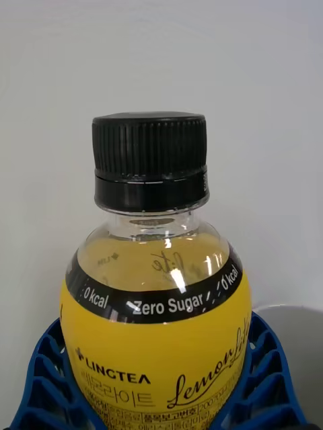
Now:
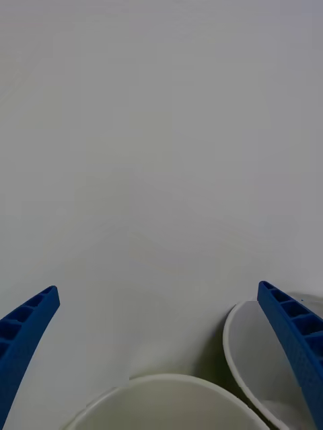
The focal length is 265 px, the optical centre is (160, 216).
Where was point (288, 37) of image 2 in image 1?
[275, 40]
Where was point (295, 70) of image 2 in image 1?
[284, 76]
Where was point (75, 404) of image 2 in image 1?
out of view
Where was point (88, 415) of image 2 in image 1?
out of view
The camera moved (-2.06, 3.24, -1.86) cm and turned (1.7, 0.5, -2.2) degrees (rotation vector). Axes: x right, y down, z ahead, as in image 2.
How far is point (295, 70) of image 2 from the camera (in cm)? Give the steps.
In image 1: (284, 76)
Lens distortion: small
Without the rotation = (284, 76) rotated by (-1.7, -0.5, 2.2) degrees = (284, 91)
Shift in y = 91 - 70 = 21 px
Pixels from centre = 91 - 216 = -125 px
Depth = (focal length × move down - pixels from centre × move ahead) / shift = (265 × 3.24 - (-125) × (-1.86)) / 21 = (858.6 - 232.5) / 21 = 626.1 / 21 = 29.8 cm
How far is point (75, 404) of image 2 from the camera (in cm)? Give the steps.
In image 1: out of view, so can't triangulate
Estimated depth ≈ 22.7 cm
